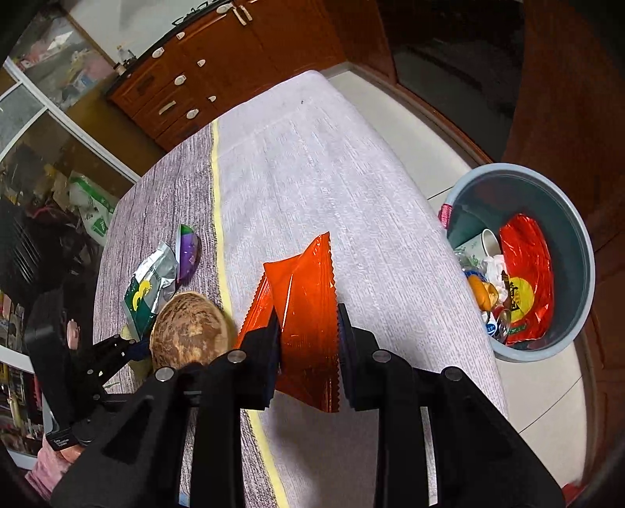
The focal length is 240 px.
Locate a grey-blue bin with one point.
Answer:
(578,234)

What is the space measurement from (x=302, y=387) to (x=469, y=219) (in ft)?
1.182

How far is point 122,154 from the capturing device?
2.922 ft

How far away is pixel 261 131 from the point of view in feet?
1.038

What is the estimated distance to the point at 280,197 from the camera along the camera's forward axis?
0.812 ft

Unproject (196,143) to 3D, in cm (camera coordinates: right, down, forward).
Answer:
(-21.7, -20.6, 39.1)

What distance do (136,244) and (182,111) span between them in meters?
1.148

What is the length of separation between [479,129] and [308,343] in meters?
0.780

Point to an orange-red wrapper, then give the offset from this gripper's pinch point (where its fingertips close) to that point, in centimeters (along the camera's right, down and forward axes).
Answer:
(305,296), offset (-0.3, -1.7, -2.3)

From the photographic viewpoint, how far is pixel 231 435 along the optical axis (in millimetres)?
43

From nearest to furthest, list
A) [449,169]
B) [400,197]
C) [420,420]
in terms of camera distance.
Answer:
[420,420] < [400,197] < [449,169]

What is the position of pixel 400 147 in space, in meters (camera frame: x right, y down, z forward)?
(0.350, -0.400, 0.820)

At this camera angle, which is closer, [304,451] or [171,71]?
[304,451]

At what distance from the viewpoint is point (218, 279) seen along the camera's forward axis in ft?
0.771

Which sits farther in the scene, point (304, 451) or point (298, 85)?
point (298, 85)

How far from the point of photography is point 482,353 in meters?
0.126

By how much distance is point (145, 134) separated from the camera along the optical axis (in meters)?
1.109

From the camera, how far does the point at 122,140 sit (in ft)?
2.946

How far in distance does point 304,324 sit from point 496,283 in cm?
32.4
